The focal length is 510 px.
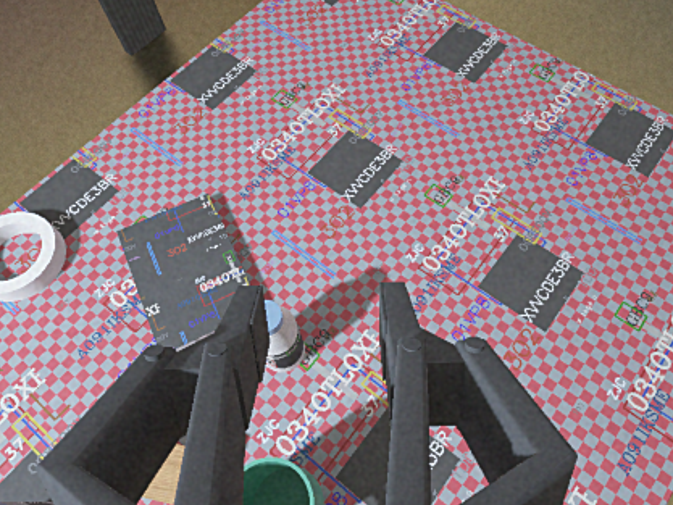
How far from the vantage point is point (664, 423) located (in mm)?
500

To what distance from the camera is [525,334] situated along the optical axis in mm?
549

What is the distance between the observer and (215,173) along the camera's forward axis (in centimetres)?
66.6

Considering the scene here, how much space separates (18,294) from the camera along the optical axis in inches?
23.13

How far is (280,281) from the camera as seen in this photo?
593 mm

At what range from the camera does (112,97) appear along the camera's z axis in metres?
1.584

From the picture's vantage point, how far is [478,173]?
0.647 m

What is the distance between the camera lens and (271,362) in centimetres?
50.7

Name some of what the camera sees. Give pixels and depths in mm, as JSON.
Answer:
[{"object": "mug", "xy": [280, 494], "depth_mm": 487}, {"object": "bottle", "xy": [283, 339], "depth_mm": 469}, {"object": "book", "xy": [183, 270], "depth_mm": 588}]
